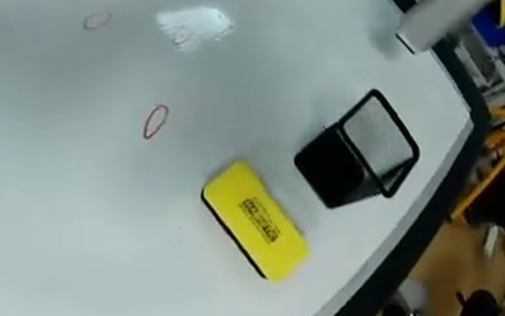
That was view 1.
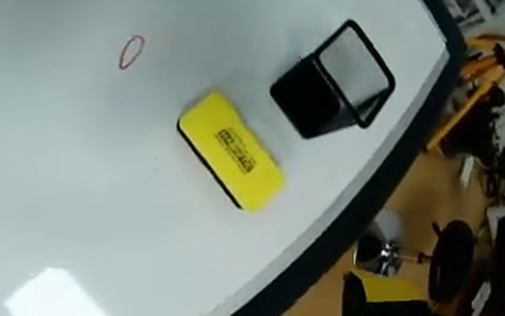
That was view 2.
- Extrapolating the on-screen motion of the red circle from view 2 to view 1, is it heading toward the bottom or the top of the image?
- The bottom
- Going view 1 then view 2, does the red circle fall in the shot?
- No
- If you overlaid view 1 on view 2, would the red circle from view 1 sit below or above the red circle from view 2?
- Below
